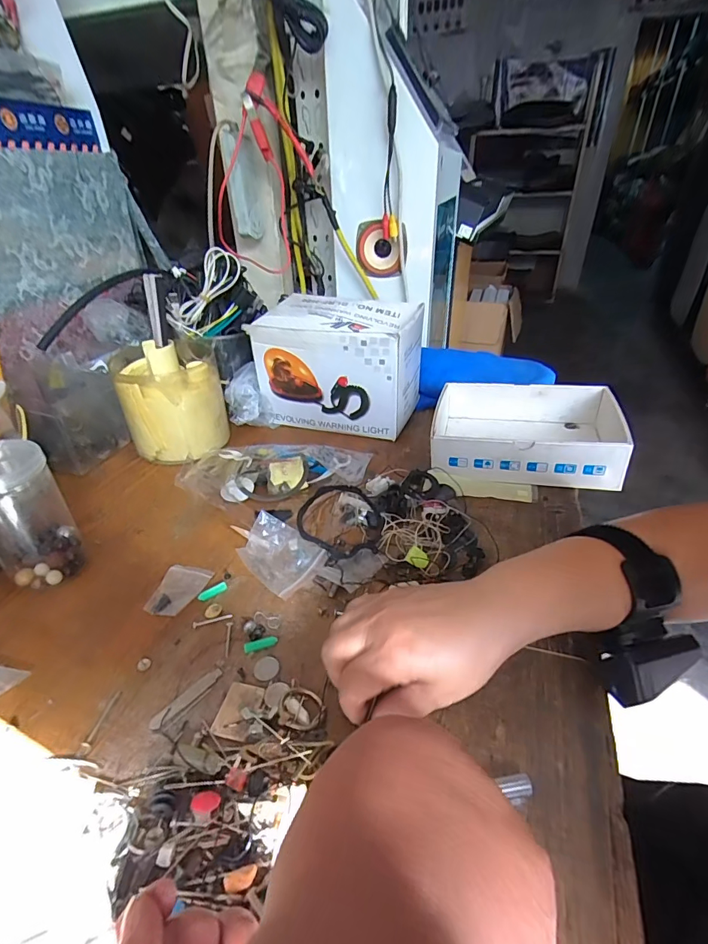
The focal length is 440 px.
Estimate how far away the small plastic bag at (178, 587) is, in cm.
39.3
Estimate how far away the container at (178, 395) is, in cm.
56.8
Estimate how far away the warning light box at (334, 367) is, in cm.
62.2
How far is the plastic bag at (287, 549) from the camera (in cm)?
40.8
